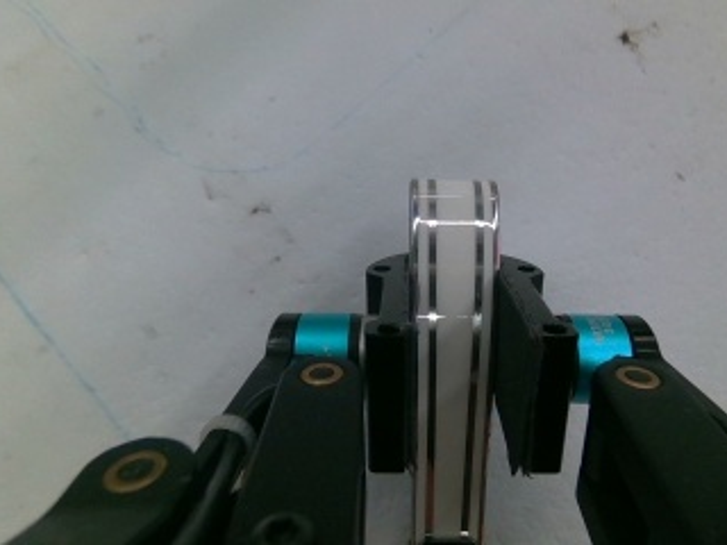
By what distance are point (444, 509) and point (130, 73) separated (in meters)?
0.144

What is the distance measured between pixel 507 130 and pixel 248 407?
102mm

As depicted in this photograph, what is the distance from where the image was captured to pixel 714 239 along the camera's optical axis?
121 millimetres

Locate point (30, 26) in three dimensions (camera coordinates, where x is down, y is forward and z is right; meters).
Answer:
(-0.074, 0.156, -0.100)

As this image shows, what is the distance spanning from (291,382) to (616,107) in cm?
11.9

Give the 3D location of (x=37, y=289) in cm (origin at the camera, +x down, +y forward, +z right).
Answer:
(0.4, 13.6, -8.5)

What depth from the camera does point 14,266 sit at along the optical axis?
5.44 inches

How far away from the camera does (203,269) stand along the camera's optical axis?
0.436ft

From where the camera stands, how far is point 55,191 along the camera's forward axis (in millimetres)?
142

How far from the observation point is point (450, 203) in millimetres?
91

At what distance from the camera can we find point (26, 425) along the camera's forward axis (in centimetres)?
12.8

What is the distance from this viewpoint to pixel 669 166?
0.127 meters

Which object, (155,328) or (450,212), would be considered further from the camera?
(155,328)

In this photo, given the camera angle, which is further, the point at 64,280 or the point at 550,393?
the point at 64,280

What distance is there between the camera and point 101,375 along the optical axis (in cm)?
12.9

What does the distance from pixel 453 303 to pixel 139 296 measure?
87 millimetres

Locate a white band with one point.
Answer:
(455, 228)
